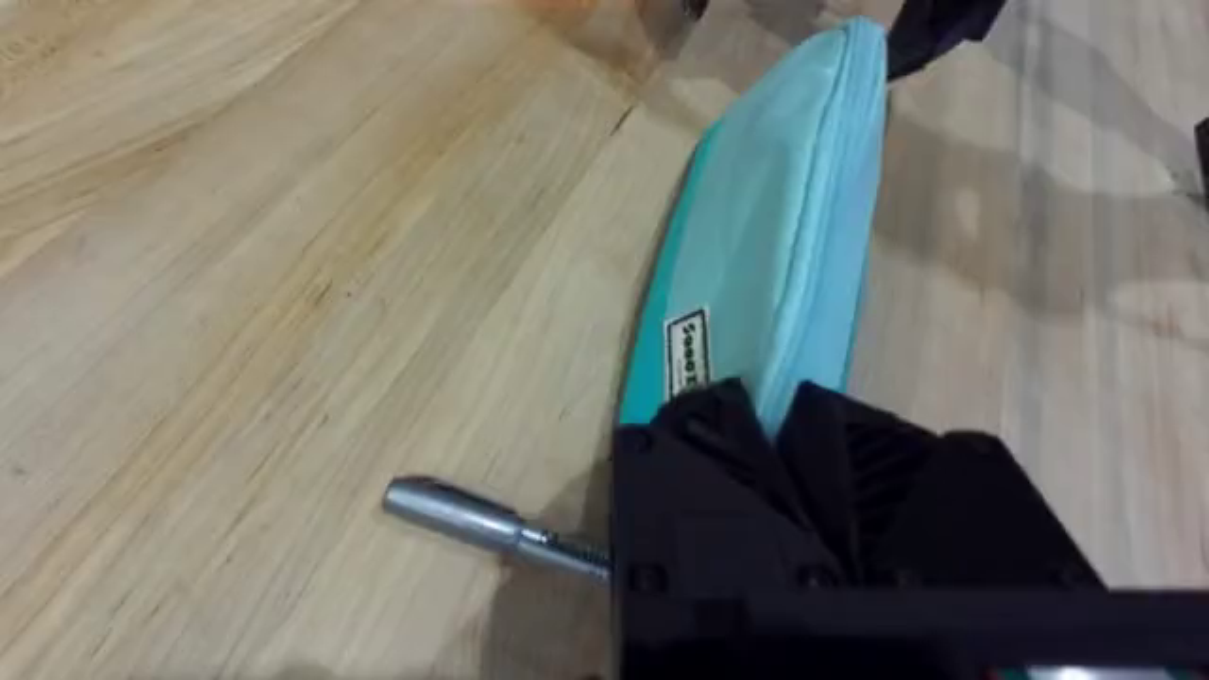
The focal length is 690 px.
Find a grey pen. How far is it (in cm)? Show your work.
Position in the image: (463, 514)
Opposite edges: (490, 550), (507, 506)
Apparent size = √((507 - 490)² + (550 - 506)²) = 47 px
Actual size ≈ 1.5 cm
Depth = focal length · actual size / apparent size = 690 · 1.5 / 47 = 22.0 cm
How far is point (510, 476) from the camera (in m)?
0.240
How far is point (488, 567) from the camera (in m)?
0.223
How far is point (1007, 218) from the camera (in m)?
0.405
